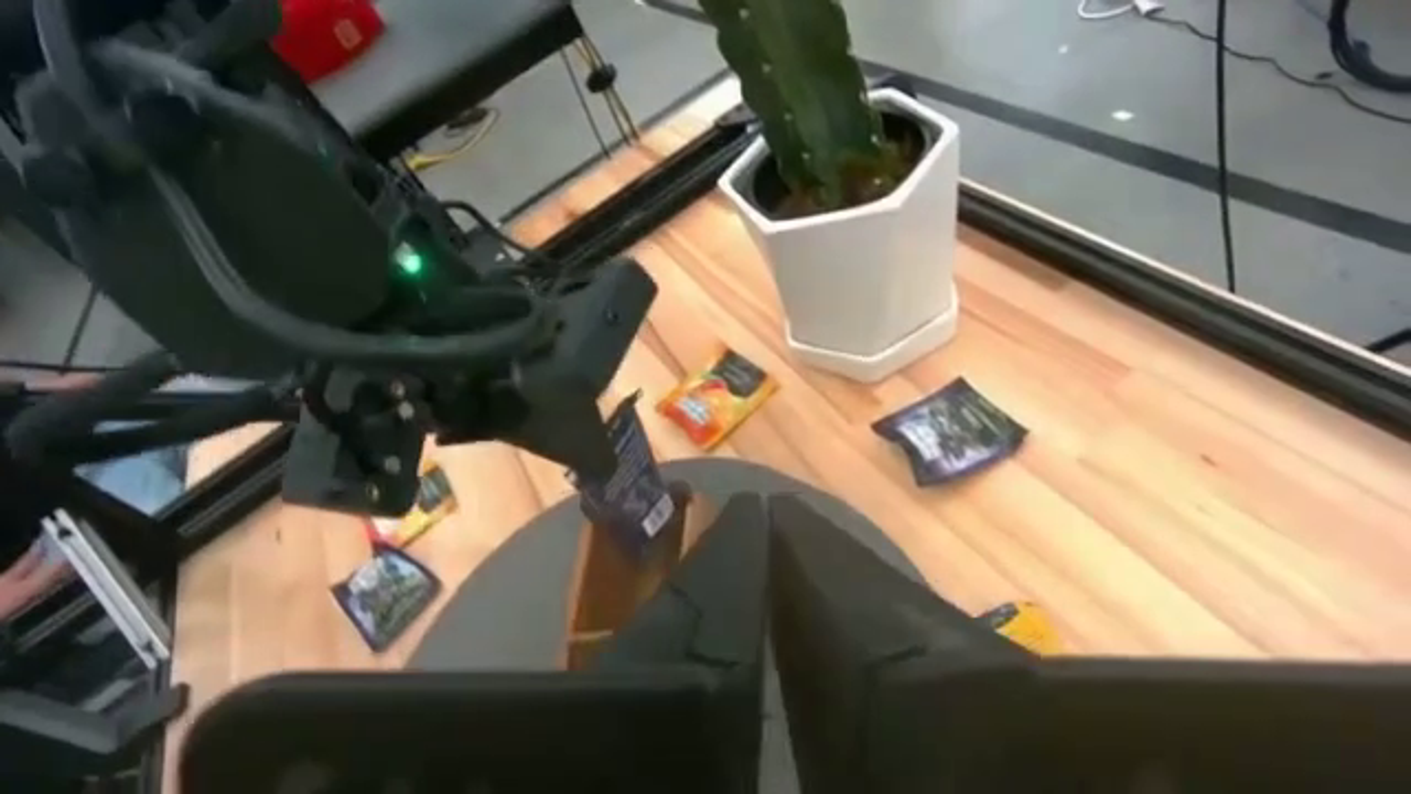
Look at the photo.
1. Width of the orange packet located at (722, 389) please. Report lengths in cm. Round it. Just the number.
7
2. Quick one: the green cactus or the orange packet located at (722, 389), which is farther out from the camera?
orange packet
